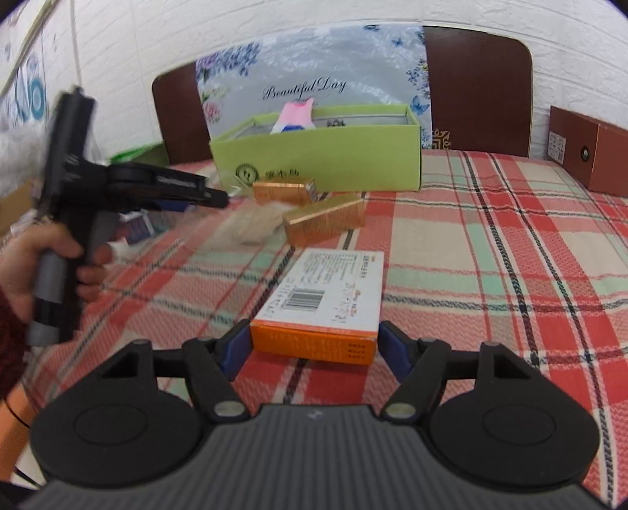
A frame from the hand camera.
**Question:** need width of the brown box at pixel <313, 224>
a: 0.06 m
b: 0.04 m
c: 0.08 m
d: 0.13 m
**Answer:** b

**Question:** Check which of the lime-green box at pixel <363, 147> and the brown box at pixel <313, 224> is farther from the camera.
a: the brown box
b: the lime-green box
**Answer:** b

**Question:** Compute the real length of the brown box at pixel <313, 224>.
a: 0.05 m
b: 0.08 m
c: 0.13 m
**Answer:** b

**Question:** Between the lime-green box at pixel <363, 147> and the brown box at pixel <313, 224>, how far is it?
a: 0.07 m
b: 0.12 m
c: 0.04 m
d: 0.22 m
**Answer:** b

